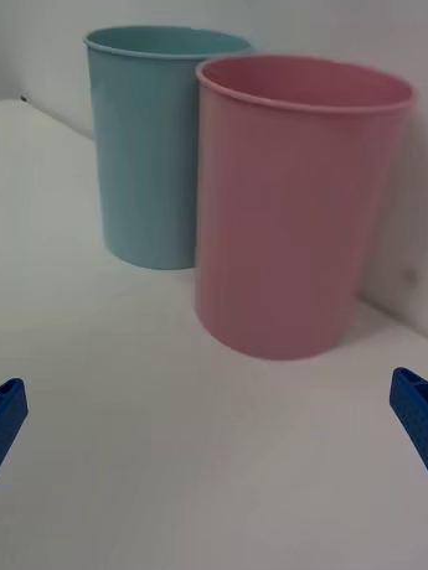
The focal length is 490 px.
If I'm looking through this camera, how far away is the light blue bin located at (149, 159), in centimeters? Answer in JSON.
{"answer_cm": 44.5}
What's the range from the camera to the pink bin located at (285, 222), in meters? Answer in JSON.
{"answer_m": 0.349}
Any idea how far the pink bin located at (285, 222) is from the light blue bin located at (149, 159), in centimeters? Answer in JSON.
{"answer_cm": 16.4}
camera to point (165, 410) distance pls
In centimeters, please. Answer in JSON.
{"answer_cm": 37.7}
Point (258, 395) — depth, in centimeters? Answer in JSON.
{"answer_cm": 39.6}
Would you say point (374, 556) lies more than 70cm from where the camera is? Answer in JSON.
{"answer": false}
